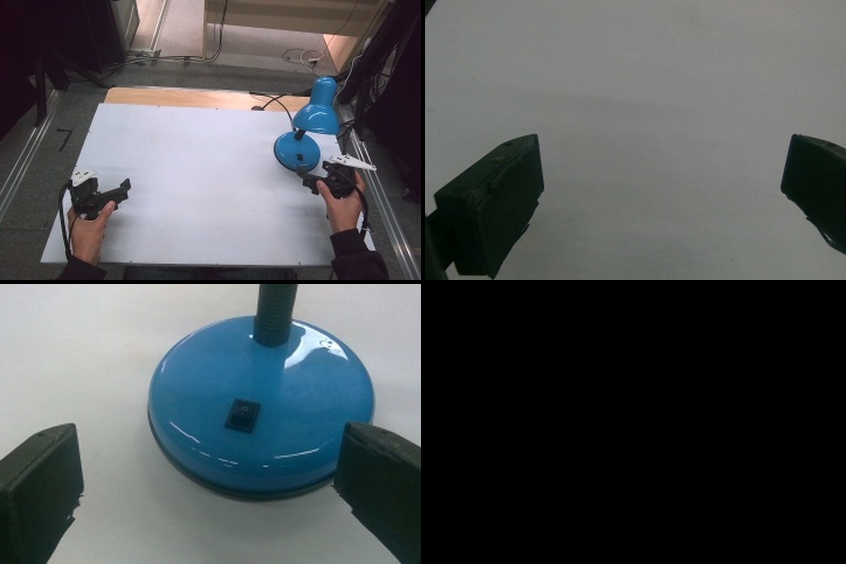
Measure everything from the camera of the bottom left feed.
Input: From this photo, how wide is the small black rocker switch at (242, 415)?
Output: 1.5 cm.
